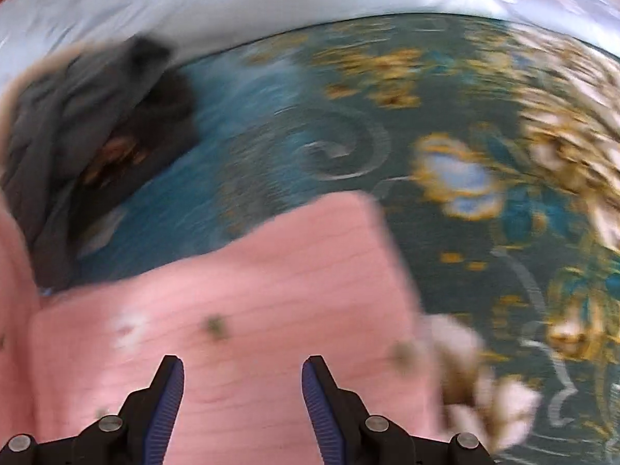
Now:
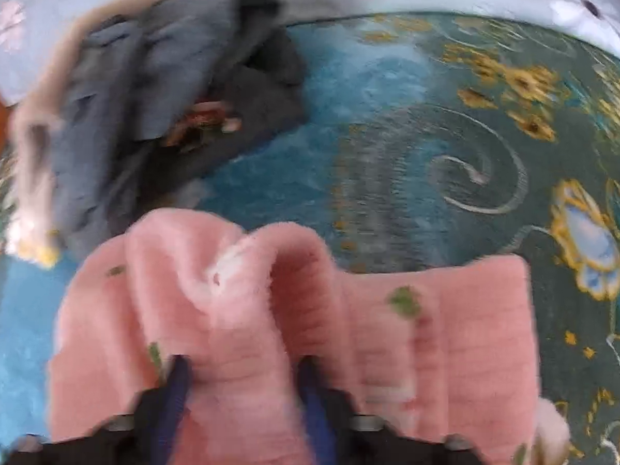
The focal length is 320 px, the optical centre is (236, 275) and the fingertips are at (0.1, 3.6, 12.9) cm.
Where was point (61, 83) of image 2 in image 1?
[3, 137]
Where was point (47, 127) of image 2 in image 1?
out of view
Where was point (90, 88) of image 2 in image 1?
[25, 139]
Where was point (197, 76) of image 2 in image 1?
[104, 121]
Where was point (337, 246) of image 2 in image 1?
[226, 232]
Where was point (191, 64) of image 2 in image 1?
[99, 111]
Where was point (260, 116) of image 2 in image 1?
[160, 145]
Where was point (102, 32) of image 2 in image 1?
[32, 89]
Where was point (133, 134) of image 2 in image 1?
[58, 175]
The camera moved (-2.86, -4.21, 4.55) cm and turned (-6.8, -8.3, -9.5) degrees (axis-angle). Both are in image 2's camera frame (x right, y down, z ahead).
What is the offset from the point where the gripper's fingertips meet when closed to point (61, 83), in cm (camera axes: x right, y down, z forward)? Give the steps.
In image 1: (3, 137)
Lens distortion: too large to triangulate
Estimated depth ≈ 17.6 cm
Right of the camera ≈ -12.8 cm
Down from the camera ≈ -14.0 cm
Offset = (right, down, depth) - fingertips = (-12.8, -14.0, 17.6) - (0.1, 3.6, 12.9) = (-12.9, -17.6, 4.7) cm
Between the fingers? no
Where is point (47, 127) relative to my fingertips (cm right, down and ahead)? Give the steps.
In image 1: out of view, so can't triangulate
Estimated depth ≈ 18.4 cm
Right of the camera ≈ -13.7 cm
Down from the camera ≈ -10.7 cm
Offset = (right, down, depth) - fingertips = (-13.7, -10.7, 18.4) - (0.1, 3.6, 12.9) = (-13.8, -14.3, 5.5) cm
Between the fingers? no
